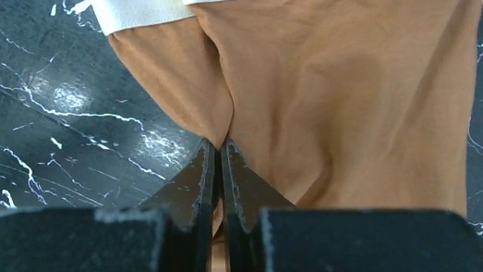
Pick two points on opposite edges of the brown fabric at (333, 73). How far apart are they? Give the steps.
True span ≈ 14.6 cm
Edges: (124, 63), (474, 80)
Span in pixels = √((474 - 124)² + (80 - 63)²) = 350 px
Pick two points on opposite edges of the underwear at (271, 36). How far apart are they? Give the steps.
True span ≈ 15.4 cm
Edges: (102, 30), (475, 44)
Span in pixels = √((475 - 102)² + (44 - 30)²) = 373 px
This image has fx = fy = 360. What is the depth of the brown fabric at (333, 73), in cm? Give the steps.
Depth = focal length · true span / span in pixels = 360 · 14.6 / 350 = 15.0 cm
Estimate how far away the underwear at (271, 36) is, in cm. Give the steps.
Depth = focal length · true span / span in pixels = 360 · 15.4 / 373 = 14.9 cm
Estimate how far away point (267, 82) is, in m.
0.157
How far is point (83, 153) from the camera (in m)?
0.215
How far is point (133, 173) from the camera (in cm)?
21.5
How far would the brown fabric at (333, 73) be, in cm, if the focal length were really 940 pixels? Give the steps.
Depth = focal length · true span / span in pixels = 940 · 14.6 / 350 = 39.2 cm
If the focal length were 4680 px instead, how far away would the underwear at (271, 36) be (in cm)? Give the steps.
Depth = focal length · true span / span in pixels = 4680 · 15.4 / 373 = 193.2 cm
